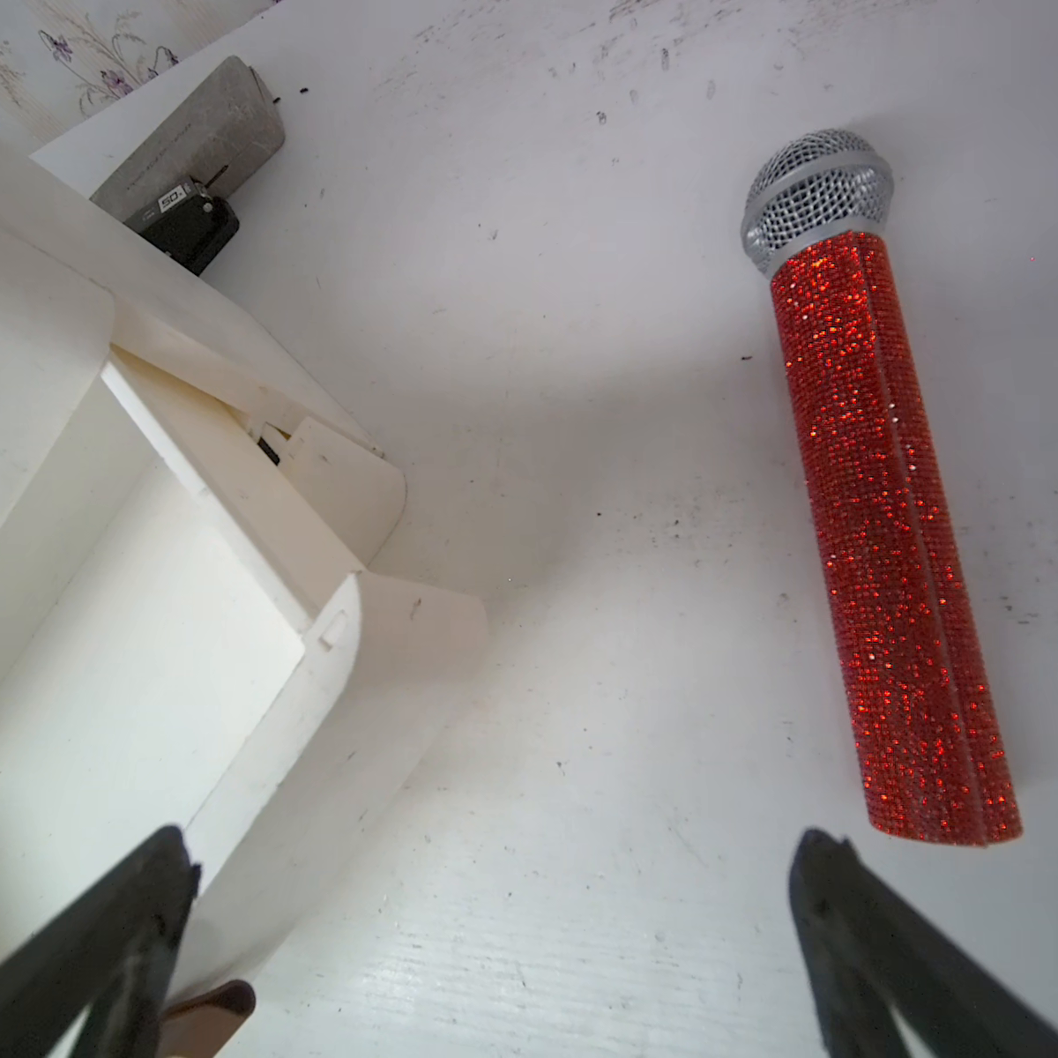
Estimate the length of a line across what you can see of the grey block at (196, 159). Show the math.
Actual size ≈ 6.7 cm
Opposite edges: (161, 124), (230, 193)
Size in pixels = sqrt((230 - 161)^2 + (193 - 124)^2) = 98 px
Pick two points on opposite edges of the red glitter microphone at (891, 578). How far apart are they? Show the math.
Actual size ≈ 22.5 cm
Opposite edges: (803, 136), (944, 843)
Size in pixels = sqrt((944 - 803)^2 + (843 - 136)^2) = 721 px
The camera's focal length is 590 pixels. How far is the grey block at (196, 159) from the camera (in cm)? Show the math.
Distance from the camera = focal length * actual size / size in pixels = 590 * 6.7 / 98 = 40.3 cm
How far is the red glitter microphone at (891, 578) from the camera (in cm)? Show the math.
Distance from the camera = focal length * actual size / size in pixels = 590 * 22.5 / 721 = 18.4 cm
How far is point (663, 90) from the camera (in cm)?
30.1
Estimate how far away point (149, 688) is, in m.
0.23
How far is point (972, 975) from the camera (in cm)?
6.7
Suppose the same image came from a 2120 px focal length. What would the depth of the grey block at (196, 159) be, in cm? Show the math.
Distance from the camera = focal length * actual size / size in pixels = 2120 * 6.7 / 98 = 144.9 cm
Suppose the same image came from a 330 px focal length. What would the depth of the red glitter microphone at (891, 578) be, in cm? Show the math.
Distance from the camera = focal length * actual size / size in pixels = 330 * 22.5 / 721 = 10.3 cm
